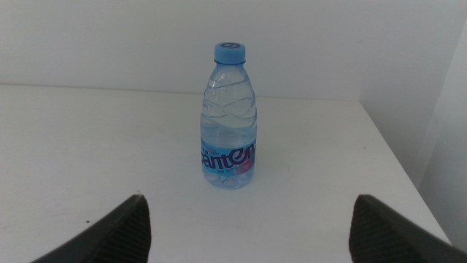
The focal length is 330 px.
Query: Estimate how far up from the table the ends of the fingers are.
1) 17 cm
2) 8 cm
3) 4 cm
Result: 1
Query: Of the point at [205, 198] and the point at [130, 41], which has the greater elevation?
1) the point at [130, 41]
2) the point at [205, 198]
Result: 1
